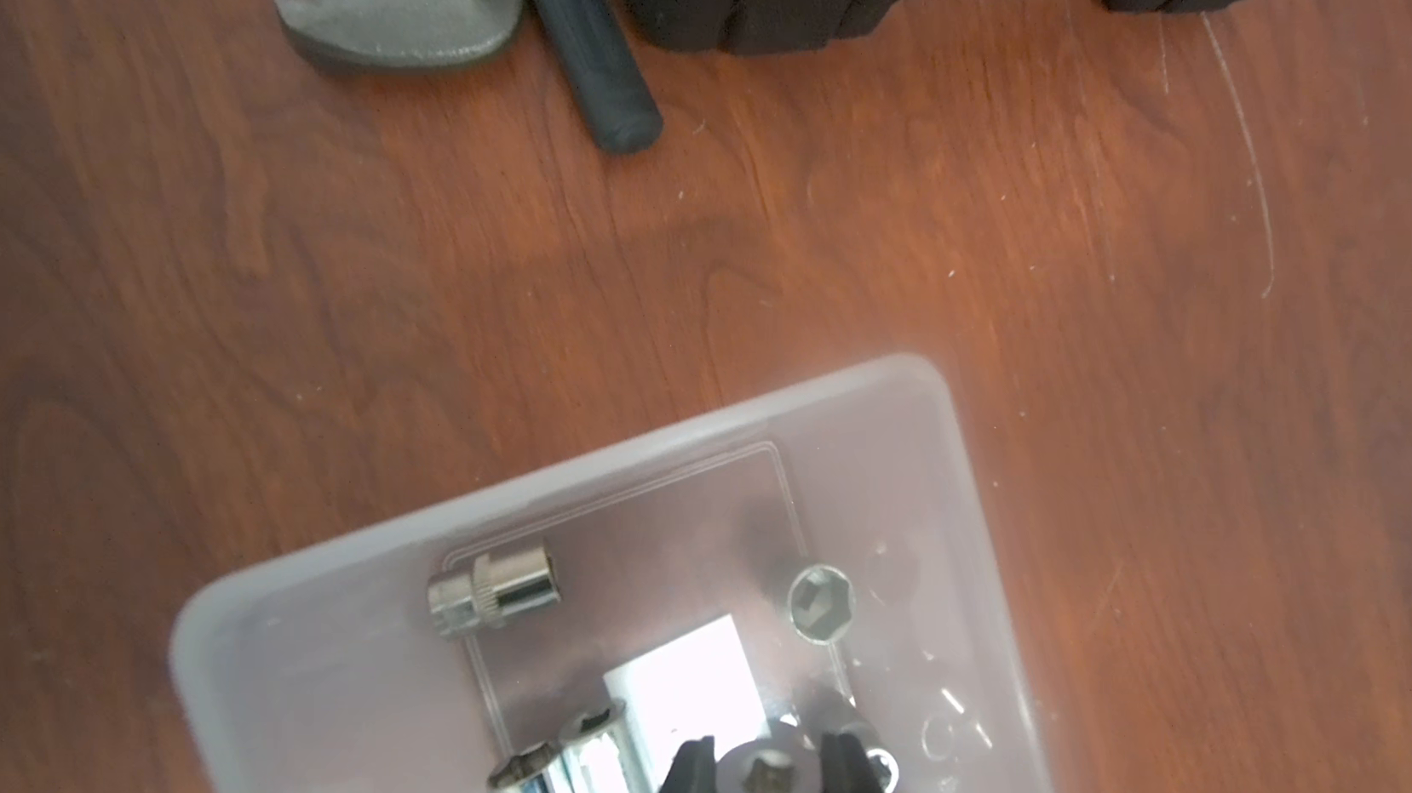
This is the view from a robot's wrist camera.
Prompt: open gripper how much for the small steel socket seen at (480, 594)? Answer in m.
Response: Roughly 0.016 m

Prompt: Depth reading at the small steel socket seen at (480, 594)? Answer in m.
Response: Roughly 0.132 m

